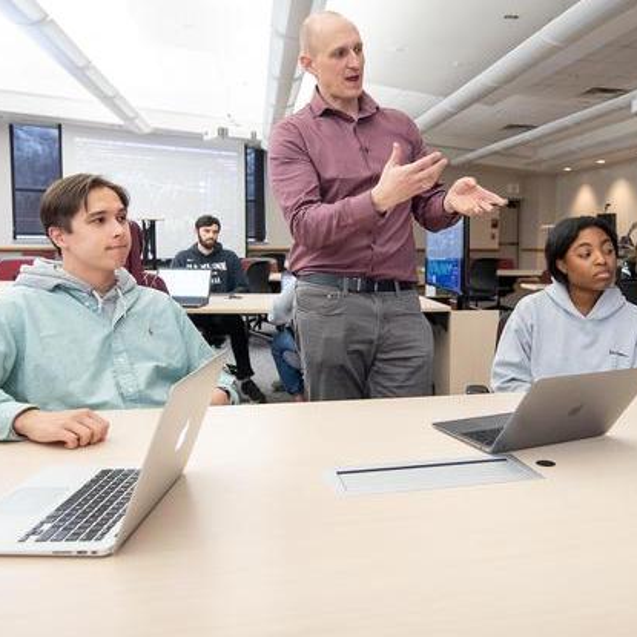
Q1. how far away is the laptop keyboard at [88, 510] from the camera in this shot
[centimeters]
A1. 107.2 cm.

